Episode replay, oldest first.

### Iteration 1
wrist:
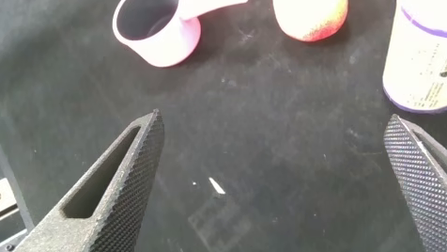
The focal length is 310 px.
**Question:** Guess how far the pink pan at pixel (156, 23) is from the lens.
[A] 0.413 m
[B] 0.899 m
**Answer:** [A] 0.413 m

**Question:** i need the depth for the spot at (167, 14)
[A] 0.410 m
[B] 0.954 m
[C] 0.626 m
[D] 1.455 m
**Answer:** [A] 0.410 m


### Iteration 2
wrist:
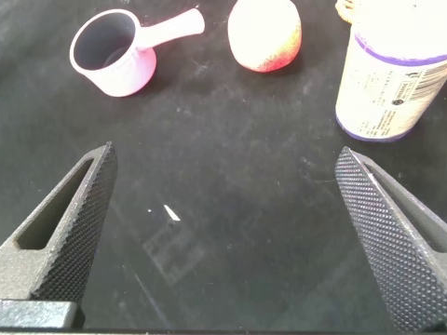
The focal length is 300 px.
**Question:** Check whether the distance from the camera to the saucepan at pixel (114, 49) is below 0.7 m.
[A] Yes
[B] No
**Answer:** [A] Yes

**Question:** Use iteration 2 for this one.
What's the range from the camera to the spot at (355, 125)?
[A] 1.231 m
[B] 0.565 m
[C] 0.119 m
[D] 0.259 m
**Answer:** [D] 0.259 m

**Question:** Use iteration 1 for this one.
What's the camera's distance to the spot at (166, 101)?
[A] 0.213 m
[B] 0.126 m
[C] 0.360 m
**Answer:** [C] 0.360 m

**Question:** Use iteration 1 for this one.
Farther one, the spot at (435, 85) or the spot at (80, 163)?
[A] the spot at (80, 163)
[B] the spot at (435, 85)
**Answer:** [A] the spot at (80, 163)

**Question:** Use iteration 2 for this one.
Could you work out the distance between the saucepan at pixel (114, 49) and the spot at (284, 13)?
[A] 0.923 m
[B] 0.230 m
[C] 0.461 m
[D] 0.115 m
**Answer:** [B] 0.230 m

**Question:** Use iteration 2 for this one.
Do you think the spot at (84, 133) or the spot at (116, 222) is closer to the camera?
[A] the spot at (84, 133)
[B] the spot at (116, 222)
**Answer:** [B] the spot at (116, 222)

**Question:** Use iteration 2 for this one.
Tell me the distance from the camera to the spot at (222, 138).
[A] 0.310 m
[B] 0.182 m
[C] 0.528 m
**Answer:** [A] 0.310 m

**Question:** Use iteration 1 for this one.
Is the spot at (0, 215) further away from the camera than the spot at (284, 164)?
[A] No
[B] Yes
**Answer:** [B] Yes

